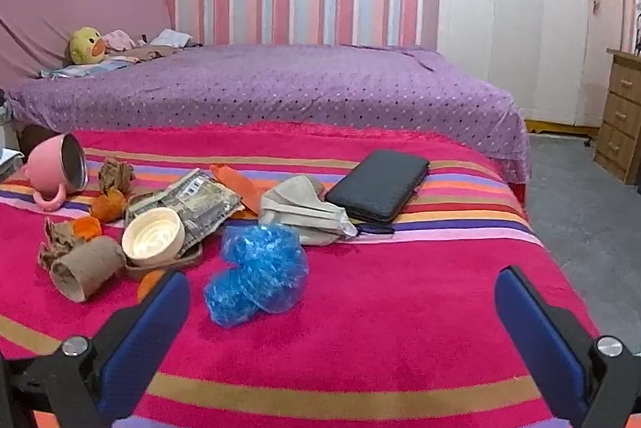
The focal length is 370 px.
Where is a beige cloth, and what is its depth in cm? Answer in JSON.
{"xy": [307, 210], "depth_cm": 33.5}
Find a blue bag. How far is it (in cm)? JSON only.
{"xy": [259, 277], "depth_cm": 24.0}
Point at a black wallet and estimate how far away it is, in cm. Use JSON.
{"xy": [379, 186], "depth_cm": 41.0}
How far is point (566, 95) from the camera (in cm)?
238.0
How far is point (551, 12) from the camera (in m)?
2.186
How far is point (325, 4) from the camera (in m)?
2.839
